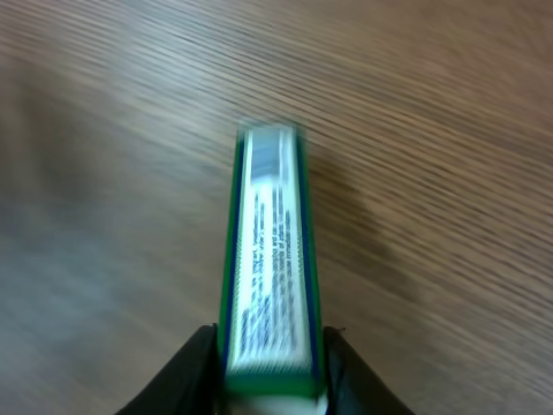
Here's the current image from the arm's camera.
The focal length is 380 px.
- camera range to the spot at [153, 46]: 174 mm
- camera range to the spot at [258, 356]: 76 mm
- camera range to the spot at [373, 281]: 153 mm
